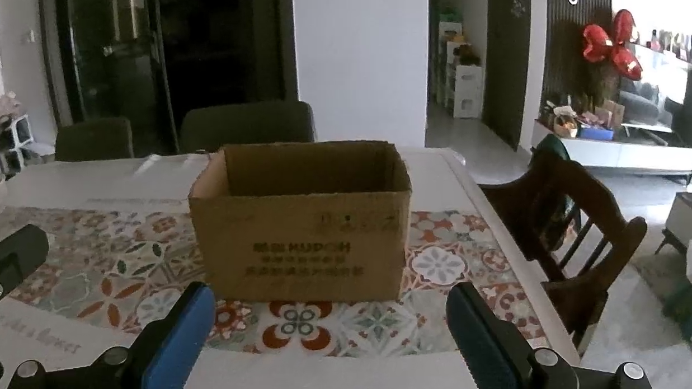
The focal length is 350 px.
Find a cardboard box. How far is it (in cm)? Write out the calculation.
Pixel: (290, 221)
Edge pixels: (192, 221), (408, 221)
Span in the image = 408 - 192 = 216 px
Real span ~ 22.8 cm
Depth = focal length * real span / span in the image = 350 * 22.8 / 216 = 36.9 cm
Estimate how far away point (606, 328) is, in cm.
104.3
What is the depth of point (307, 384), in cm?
30.3
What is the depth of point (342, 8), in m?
1.360
